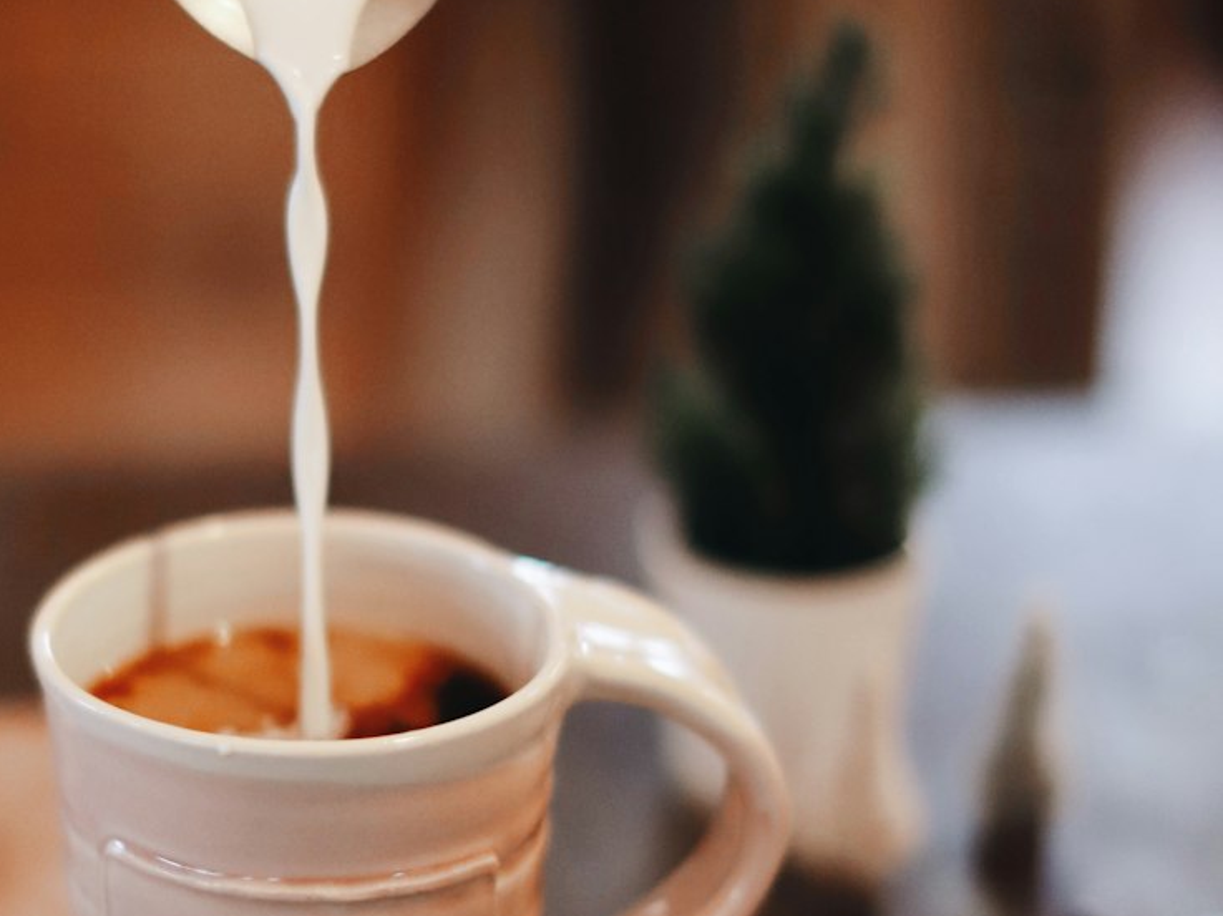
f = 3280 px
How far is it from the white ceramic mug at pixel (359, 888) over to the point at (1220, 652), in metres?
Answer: 0.302
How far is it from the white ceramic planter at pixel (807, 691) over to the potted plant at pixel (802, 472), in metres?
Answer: 0.043
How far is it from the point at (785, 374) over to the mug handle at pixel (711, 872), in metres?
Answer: 0.148
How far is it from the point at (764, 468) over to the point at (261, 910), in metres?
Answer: 0.201
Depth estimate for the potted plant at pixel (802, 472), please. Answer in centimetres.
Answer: 63.8
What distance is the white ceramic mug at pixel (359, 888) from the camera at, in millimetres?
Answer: 474
